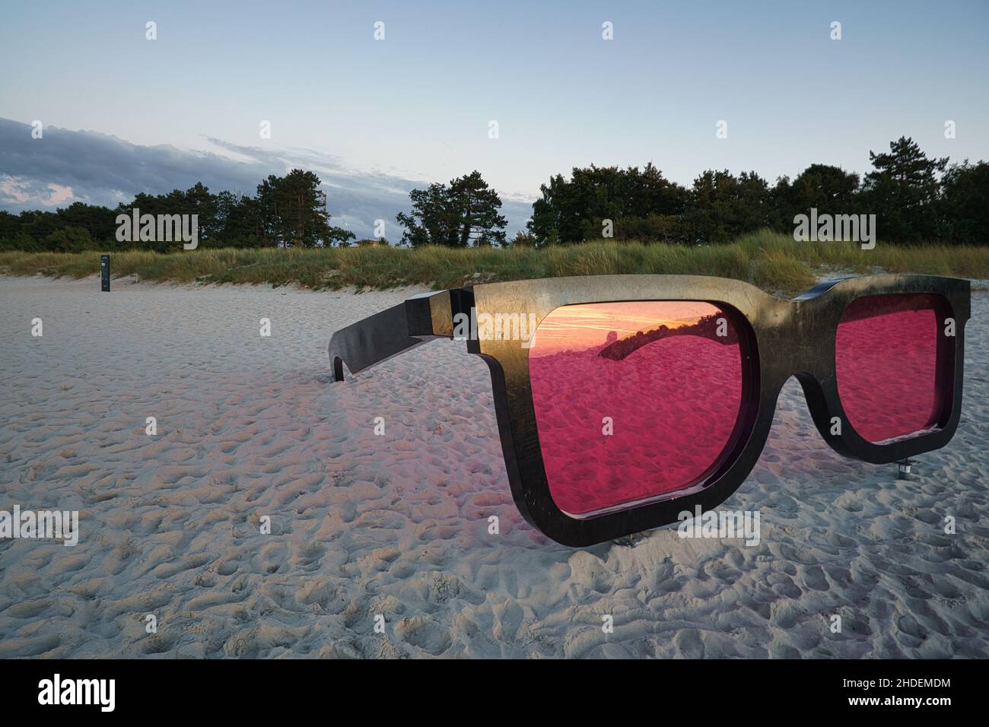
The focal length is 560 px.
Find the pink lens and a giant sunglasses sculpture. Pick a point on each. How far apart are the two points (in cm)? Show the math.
Pink lens: pixel (634, 398), depth ≈ 358.3 cm
Giant sunglasses sculpture: pixel (685, 384), depth ≈ 371.5 cm
Gap across the image ≈ 38.0 cm
Depth gap = 371.5 − 358.3 = 13.2 cm
Straight-line distance = √(gap across the image² + depth gap²) = √(38.0² + 13.2²) = 40.2 cm
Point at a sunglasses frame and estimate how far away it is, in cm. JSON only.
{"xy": [760, 349], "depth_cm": 343.9}
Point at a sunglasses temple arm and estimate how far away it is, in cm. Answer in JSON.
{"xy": [391, 332], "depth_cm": 495.3}
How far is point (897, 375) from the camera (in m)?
4.380
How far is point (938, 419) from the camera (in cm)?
450.7
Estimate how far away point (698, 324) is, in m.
3.439
